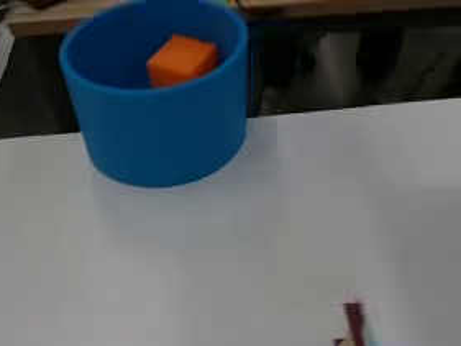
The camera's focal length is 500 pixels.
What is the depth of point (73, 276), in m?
0.393
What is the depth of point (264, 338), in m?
0.344
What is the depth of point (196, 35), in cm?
49.0
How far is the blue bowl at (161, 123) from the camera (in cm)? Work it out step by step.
Physical size ≈ 15.3 cm
Edge pixels: (69, 93), (246, 93)
Apparent size = 246 - 69 = 177 px
Depth = focal length · physical size / apparent size = 500 · 15.3 / 177 = 43.2 cm
